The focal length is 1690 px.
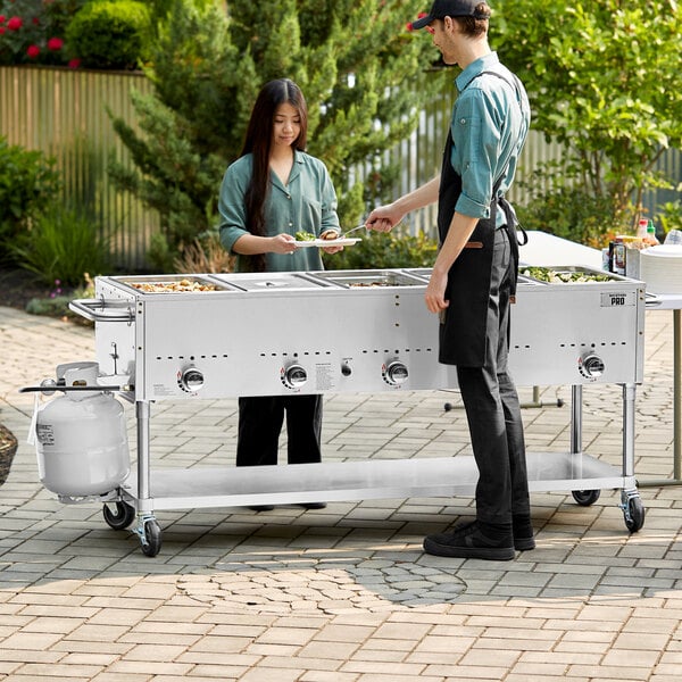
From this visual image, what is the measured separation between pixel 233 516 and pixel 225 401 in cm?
249

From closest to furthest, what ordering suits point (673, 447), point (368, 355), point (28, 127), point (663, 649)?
point (663, 649)
point (368, 355)
point (673, 447)
point (28, 127)

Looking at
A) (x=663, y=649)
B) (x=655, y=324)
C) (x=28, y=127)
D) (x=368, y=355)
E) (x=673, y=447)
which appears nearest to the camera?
(x=663, y=649)

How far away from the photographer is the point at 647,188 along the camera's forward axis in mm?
13930

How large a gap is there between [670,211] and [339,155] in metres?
3.12

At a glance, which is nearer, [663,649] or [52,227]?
[663,649]

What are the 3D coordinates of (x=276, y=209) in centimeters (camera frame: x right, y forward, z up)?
(-28, 726, 56)

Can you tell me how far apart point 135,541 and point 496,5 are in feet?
24.9

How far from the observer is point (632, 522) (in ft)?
22.2

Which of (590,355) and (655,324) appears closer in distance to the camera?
(590,355)

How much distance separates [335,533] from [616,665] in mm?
1862

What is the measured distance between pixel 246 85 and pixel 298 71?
422 mm

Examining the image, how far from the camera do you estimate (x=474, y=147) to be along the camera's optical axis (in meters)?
6.05

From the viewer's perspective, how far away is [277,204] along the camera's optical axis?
23.8 feet

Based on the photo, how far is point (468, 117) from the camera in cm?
607

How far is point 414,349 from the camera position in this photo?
655 centimetres

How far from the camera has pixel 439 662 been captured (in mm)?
5262

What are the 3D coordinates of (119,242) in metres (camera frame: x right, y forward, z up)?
(-1.94, 14.89, 0.86)

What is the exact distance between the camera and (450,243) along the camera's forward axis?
615 centimetres

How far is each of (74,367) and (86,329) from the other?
18.0 feet

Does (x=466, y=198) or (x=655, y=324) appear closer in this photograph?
(x=466, y=198)

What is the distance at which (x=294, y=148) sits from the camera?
24.2ft

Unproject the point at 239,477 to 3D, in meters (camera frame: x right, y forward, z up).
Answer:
(-0.42, 7.00, -0.57)
